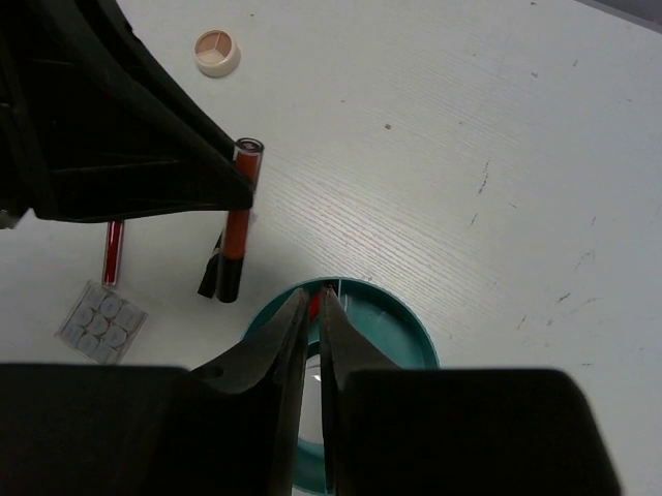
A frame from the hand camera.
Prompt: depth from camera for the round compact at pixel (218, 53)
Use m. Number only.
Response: 0.436

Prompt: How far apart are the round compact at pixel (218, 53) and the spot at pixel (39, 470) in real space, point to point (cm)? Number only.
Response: 48.0

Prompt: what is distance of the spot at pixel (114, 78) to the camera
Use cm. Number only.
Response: 13.9

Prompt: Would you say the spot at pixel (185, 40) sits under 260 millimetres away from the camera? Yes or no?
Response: No

